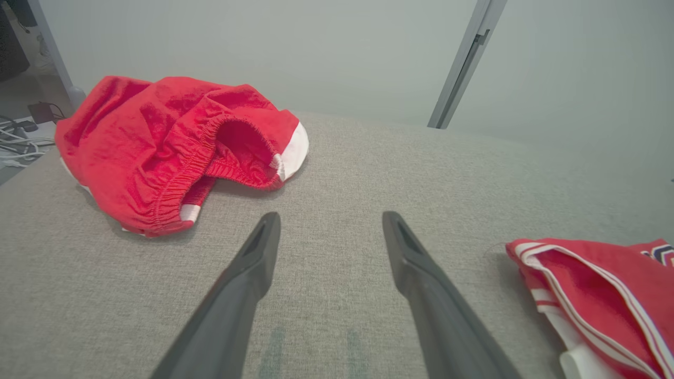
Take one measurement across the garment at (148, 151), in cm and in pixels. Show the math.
Physical size ≈ 18.3 cm
Edges: (79, 182), (267, 99)
Size in the image = √((267 - 79)² + (182 - 99)²) = 206 px
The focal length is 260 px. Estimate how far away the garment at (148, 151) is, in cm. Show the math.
Distance from the camera = focal length × physical size / size in the image = 260 × 18.3 / 206 = 23.1 cm
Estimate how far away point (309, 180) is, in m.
0.263
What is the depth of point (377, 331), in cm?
16.7
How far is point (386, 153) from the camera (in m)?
0.327
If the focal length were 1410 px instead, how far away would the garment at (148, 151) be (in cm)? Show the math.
Distance from the camera = focal length × physical size / size in the image = 1410 × 18.3 / 206 = 125.3 cm
